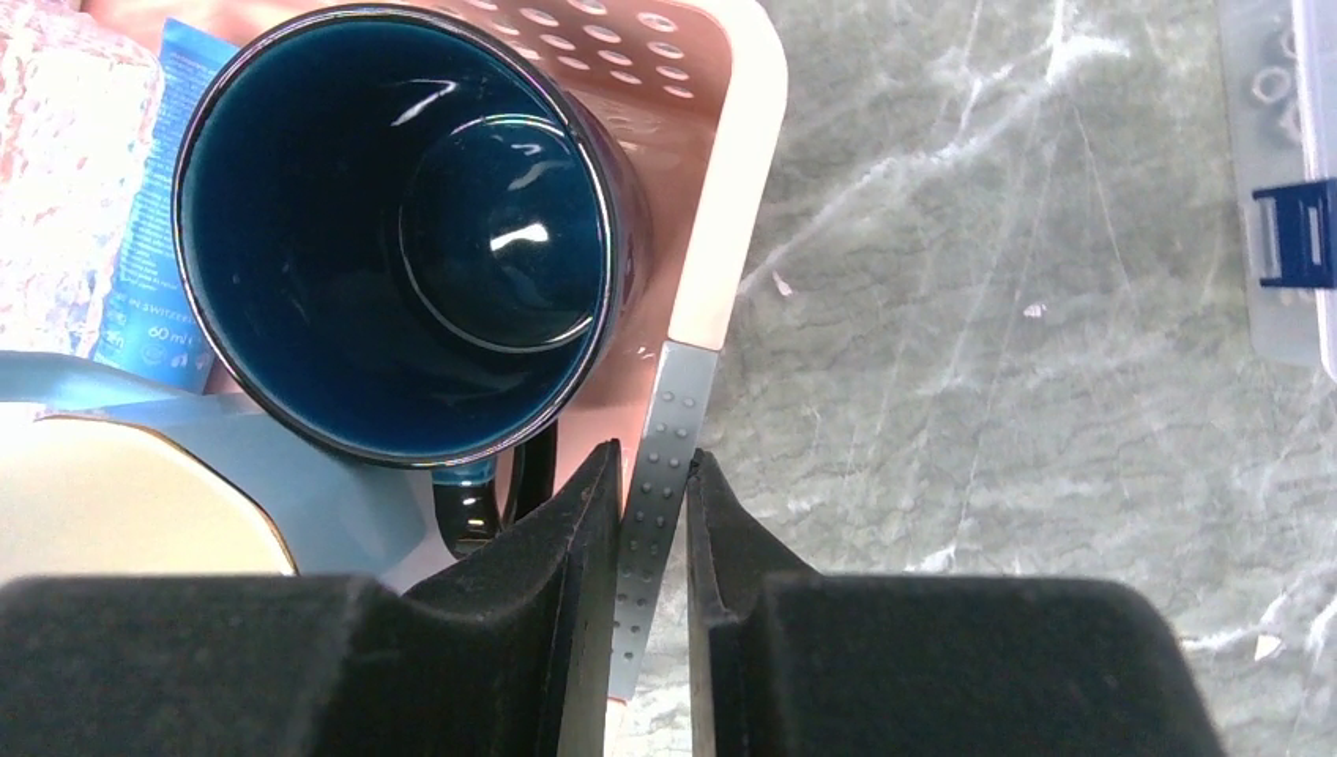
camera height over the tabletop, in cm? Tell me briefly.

The camera is at 21.8 centimetres.

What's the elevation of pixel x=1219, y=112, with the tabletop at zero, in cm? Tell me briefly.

It's 0.0 centimetres up.

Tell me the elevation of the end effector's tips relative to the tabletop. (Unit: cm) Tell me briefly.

I'd estimate 7.4 centimetres.

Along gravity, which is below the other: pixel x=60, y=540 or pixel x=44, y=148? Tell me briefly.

Pixel x=44, y=148 is lower.

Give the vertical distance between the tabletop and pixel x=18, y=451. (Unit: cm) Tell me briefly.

Its height is 11.3 centimetres.

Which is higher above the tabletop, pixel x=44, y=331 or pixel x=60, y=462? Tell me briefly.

It's pixel x=60, y=462.

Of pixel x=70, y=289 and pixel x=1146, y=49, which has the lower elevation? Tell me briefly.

It's pixel x=1146, y=49.

